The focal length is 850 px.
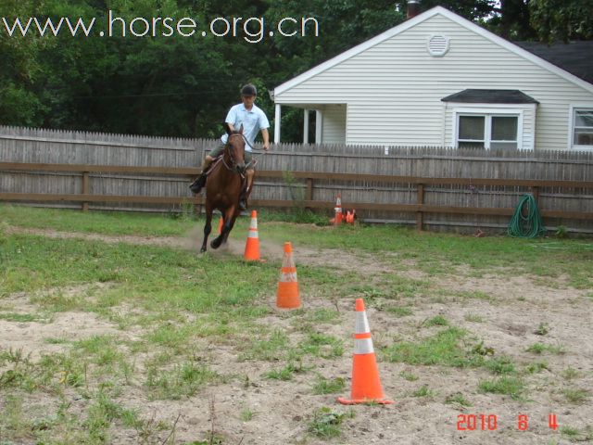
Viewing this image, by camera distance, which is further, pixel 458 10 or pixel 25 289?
pixel 458 10

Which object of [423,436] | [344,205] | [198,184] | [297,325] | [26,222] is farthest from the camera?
[344,205]

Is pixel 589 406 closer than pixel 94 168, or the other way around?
pixel 589 406

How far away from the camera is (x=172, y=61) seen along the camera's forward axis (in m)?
36.9

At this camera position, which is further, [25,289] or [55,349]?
[25,289]

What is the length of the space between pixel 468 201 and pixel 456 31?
5686 millimetres

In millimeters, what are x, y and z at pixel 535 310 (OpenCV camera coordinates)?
(2705, 993, 9609)

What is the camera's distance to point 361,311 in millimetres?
6078

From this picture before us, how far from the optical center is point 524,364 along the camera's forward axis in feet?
23.6

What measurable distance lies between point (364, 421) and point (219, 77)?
34700 mm

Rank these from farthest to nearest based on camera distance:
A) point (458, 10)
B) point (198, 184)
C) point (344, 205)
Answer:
point (458, 10) → point (344, 205) → point (198, 184)

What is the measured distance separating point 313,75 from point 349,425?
19820 millimetres

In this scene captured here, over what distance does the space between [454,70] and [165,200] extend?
348 inches

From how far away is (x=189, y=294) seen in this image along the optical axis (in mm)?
9711

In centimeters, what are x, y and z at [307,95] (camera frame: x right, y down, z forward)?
(31, -370, 2462)

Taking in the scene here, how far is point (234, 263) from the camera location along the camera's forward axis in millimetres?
12367

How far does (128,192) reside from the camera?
70.9 ft

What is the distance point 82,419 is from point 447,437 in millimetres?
2347

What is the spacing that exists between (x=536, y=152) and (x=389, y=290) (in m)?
11.0

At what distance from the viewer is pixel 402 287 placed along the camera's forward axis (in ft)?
35.3

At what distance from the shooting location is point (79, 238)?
1532 cm

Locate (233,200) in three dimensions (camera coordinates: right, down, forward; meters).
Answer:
(-0.99, -0.35, 13.48)

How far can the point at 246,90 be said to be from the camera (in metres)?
13.6
